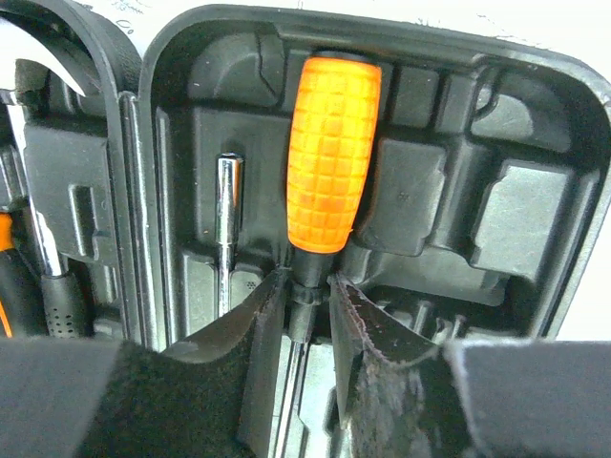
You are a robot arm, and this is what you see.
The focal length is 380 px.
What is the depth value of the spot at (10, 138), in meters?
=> 0.145 m
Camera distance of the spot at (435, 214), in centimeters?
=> 12.3 cm
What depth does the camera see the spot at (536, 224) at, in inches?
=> 4.7 in
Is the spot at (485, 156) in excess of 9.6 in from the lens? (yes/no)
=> no
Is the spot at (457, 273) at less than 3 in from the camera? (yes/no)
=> no
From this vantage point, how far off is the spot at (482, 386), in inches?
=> 1.2 in
